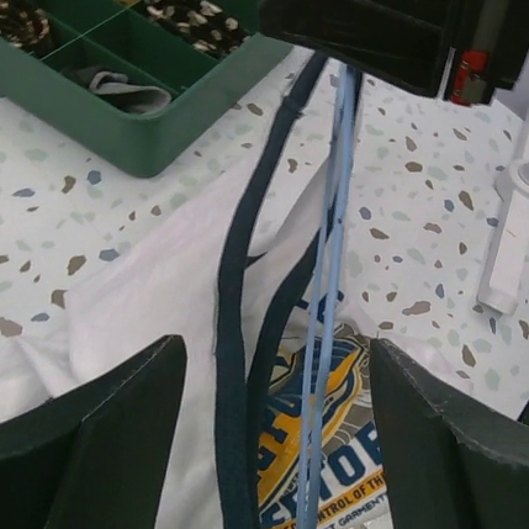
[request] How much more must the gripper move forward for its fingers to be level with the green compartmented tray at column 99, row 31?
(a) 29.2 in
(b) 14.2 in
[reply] b
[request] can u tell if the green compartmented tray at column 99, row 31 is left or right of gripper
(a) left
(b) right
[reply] a
